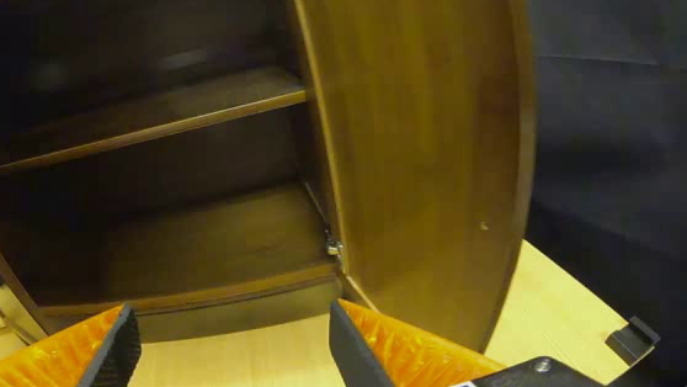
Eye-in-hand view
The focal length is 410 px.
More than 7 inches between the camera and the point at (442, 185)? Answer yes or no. yes
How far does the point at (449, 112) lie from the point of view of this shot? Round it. around 20 centimeters
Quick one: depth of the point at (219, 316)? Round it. around 56 centimeters
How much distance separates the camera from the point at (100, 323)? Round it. around 12 centimeters
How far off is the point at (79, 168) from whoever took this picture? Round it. around 66 centimeters
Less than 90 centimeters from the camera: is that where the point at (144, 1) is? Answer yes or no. yes
